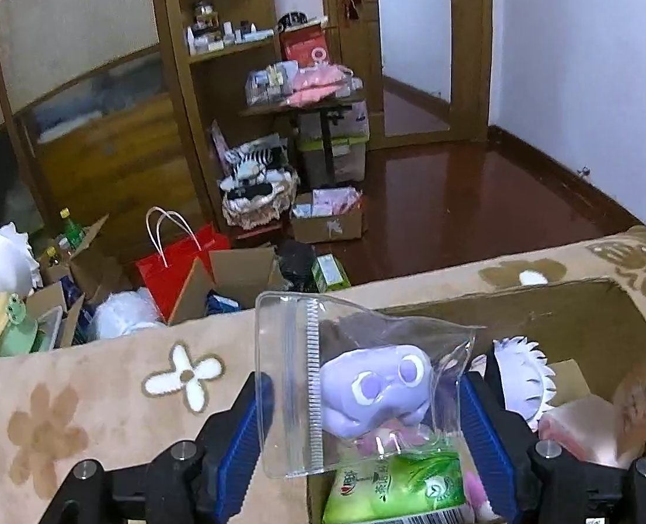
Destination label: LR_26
what depth is the spot at (263, 201) at Approx. 112.6 cm
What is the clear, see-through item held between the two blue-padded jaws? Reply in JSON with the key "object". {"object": "clear plastic zip bag"}
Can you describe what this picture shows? A gripper holds a clear zip bag with a lilac big-eyed toy inside over an open cardboard box on a flower-patterned blanket, with bags, boxes and shelves in a cluttered room behind.
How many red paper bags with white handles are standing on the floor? One bag
Who is nearer to the camera, the white spiky-edged plush at (528, 378) or the small lilac big-eyed plush toy at (377, 390)? The small lilac big-eyed plush toy
From where the camera stands, is the tan flower-patterned blanket at (77, 419) or the spot at (83, 206) closer? The tan flower-patterned blanket at (77, 419)
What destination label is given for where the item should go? LR_26
Let me check the distance from the tan flower-patterned blanket at (77, 419) to the small lilac big-eyed plush toy at (377, 390). Approx. 37.4 cm
